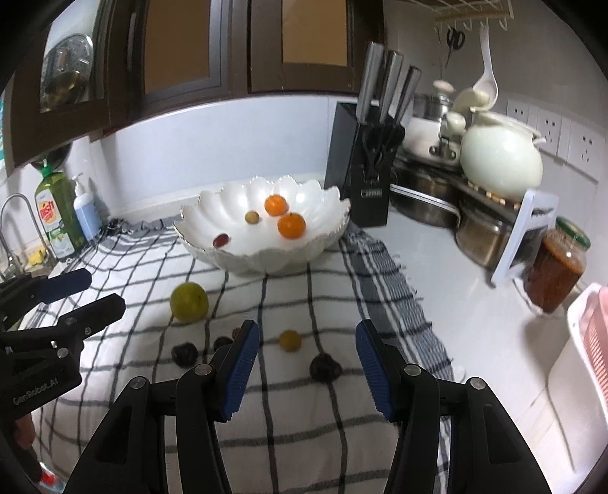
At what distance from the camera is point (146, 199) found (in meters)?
0.464

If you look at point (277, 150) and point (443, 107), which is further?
point (277, 150)

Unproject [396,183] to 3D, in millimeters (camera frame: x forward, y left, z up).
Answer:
(465, -193, 170)

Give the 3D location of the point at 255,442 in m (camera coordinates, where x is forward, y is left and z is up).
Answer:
(0.151, 0.043, -0.151)

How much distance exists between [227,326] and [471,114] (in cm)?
46.5

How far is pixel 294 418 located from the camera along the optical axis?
6.74 inches

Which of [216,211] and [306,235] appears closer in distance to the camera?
[306,235]

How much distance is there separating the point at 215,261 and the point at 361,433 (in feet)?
0.821

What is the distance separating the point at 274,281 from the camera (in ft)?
1.032

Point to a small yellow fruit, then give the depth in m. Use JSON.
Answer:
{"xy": [290, 340], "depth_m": 0.223}

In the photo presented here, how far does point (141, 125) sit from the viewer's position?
35.7 cm

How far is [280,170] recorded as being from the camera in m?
0.520

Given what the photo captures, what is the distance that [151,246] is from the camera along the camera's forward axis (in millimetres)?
395

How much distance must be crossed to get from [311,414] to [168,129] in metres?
0.564

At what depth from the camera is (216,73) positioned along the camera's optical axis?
17.30 inches

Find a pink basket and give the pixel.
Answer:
[593,342]

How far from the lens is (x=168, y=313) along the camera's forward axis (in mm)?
264

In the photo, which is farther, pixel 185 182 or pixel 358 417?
pixel 185 182

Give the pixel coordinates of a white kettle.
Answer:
[502,160]

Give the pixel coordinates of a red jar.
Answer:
(555, 266)

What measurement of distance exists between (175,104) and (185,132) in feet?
0.566

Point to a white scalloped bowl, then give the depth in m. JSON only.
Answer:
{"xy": [327, 243], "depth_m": 0.301}

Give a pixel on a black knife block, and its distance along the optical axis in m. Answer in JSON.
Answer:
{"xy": [365, 167], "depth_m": 0.374}
